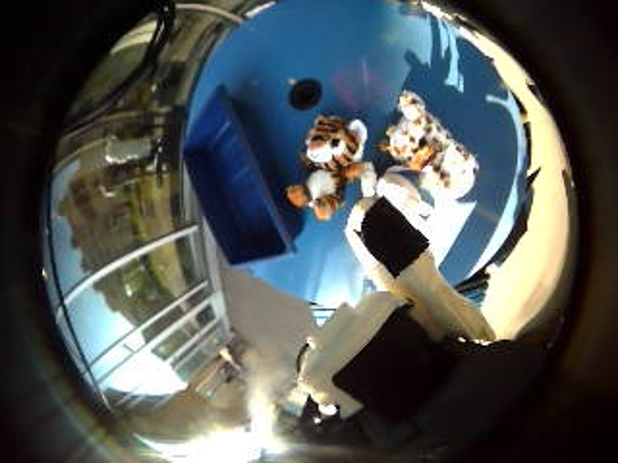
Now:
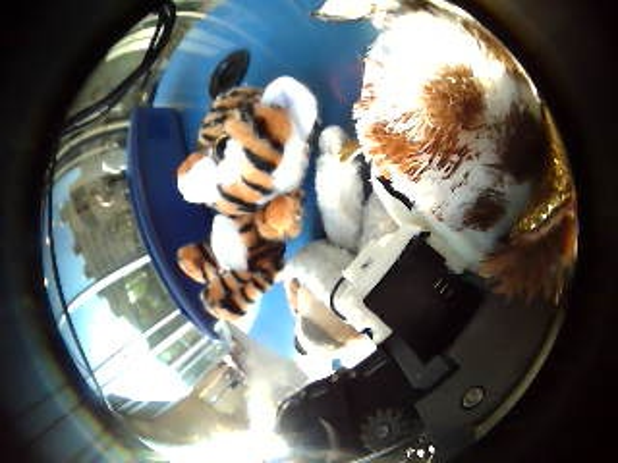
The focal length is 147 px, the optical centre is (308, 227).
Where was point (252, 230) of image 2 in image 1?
[338, 176]
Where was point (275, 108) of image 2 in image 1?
[355, 132]
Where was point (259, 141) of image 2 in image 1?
[351, 143]
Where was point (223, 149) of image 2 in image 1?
[337, 142]
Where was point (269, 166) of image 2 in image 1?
[353, 152]
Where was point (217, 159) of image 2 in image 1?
[332, 145]
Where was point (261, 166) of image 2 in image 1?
[351, 151]
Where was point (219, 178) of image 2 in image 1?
[333, 153]
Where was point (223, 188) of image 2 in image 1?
[334, 156]
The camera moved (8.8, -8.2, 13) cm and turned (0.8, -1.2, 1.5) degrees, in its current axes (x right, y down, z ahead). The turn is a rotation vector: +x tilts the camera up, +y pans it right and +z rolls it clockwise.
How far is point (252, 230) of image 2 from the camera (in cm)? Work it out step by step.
Match in image 1: (338, 176)
Lens distortion: small
Without the rotation = (338, 176) rotated by (-0.8, 1.2, -1.5) degrees = (340, 177)
Disparity in x = 340 - 252 = 88 px
Pixels from centre = 340 - 308 = 32 px
Depth = (focal length × move right - pixels from centre × move ahead) / disparity = (147 × 8.8 - 32 × 13) / 88 = (1293.6 - 416) / 88 = 877.6 / 88 = 10.0 cm
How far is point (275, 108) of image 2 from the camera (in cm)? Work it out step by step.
Match in image 1: (355, 132)
Lens distortion: too large to triangulate
Estimated depth ≈ 6.1 cm
